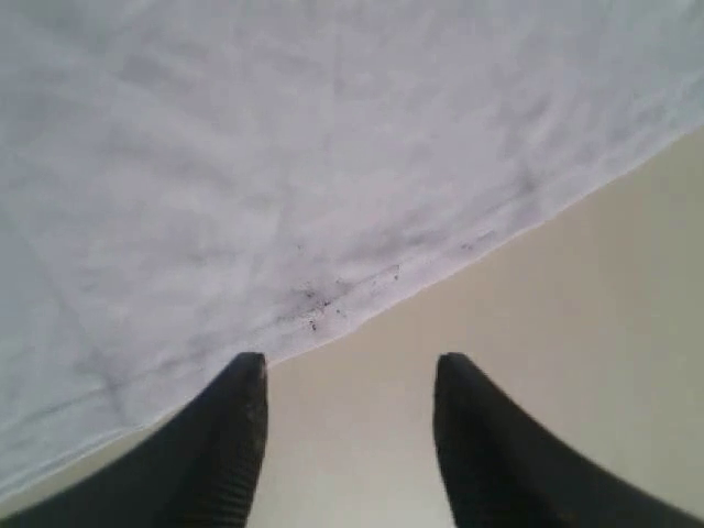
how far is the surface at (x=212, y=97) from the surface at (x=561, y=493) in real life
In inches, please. 8.3
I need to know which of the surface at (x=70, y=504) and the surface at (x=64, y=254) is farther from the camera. surface at (x=64, y=254)
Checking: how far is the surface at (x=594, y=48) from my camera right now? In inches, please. 11.1
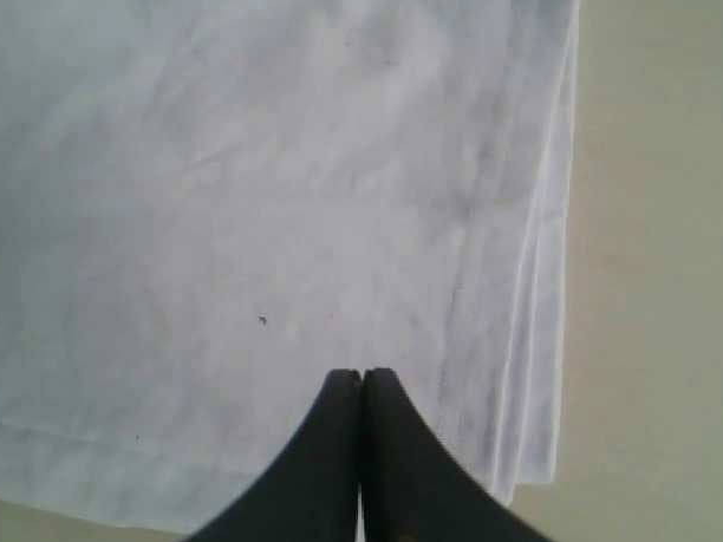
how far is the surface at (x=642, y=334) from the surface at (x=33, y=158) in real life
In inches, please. 9.7
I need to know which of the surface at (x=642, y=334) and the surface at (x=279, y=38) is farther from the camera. surface at (x=279, y=38)
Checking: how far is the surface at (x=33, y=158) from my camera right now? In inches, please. 9.6
